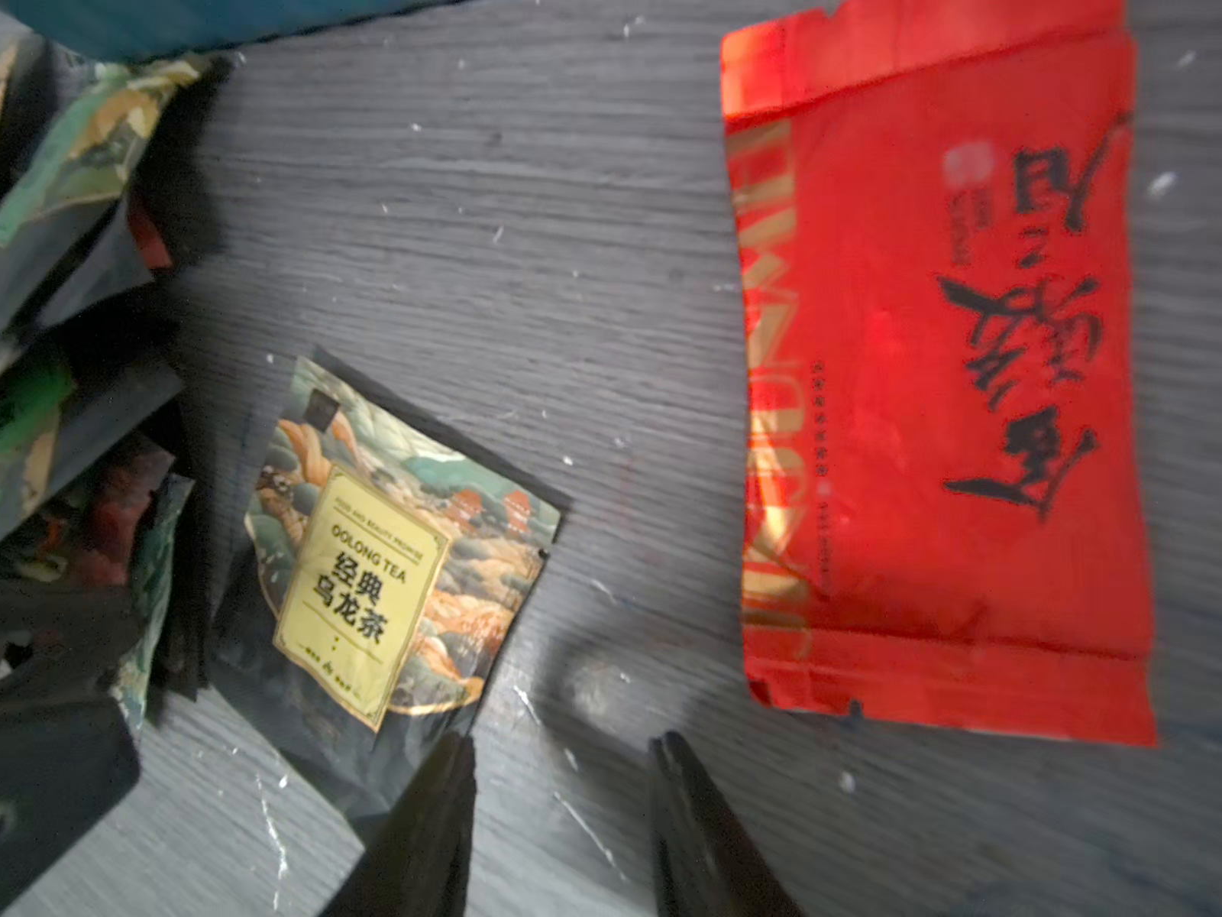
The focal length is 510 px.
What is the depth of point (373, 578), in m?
0.12
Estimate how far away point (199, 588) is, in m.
0.15
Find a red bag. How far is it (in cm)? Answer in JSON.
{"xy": [949, 575], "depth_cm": 7.5}
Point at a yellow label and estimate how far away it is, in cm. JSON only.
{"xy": [369, 562], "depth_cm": 12.2}
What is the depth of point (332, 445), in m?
0.13
